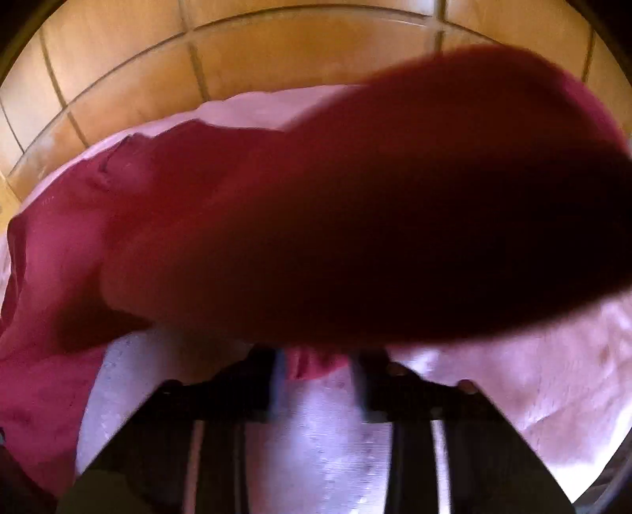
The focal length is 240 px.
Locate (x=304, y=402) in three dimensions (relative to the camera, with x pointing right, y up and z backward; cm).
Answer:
(-0.6, -8.1, -12.3)

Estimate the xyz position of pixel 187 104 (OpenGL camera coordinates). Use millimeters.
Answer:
(-249, 306, -357)

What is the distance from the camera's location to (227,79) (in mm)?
323

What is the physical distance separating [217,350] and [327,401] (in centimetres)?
7.4

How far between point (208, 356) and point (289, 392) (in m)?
0.055

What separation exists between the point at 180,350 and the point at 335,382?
3.99 inches

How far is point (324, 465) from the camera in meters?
0.103

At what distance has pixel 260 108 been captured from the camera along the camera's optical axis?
0.298m

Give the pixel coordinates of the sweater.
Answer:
(394,218)

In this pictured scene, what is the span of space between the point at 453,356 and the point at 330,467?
10.6cm

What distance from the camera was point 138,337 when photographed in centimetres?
14.0

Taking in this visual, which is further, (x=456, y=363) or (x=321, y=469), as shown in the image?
(x=456, y=363)

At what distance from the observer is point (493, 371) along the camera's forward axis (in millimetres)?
127

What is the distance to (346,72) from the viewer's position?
31.3cm

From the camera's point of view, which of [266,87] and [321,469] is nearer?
[321,469]

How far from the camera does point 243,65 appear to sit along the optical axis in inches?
11.90

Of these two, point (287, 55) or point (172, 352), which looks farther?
point (287, 55)

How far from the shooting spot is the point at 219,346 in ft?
0.454
